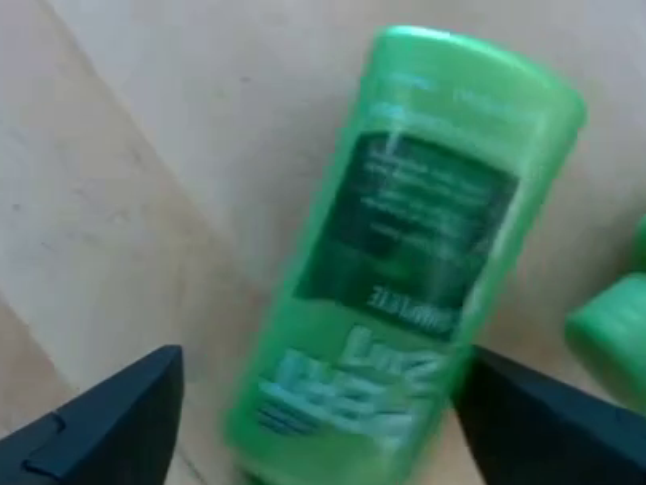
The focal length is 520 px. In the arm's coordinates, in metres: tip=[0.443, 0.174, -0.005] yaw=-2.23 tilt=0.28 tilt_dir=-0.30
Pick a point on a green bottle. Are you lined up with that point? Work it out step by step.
Green bottle: at (404, 272)
Where the gripper would land: (333, 376)
Gap right in the image ≈ 0.011 m
Gap up in the image ≈ 0.024 m
Image right, in the arm's axes = (cos(yaw), sin(yaw)) = (cos(-2.23), sin(-2.23)) = (-0.612, -0.790)
Image up, in the arm's axes = (-sin(yaw), cos(yaw)) = (0.790, -0.612)
Move = gap right * image right + gap up * image up = 0.011 * (-0.612, -0.790) + 0.024 * (0.790, -0.612) = (0.012, -0.023) m
Goal = tip + move = (0.443, 0.174) + (0.012, -0.023) = (0.455, 0.151) m
Length of the move = sqrt(0.012^2 + (-0.023)^2) = 0.026 m
Lined up (within 0.02 m)? 0.026 >= 0.02, so no
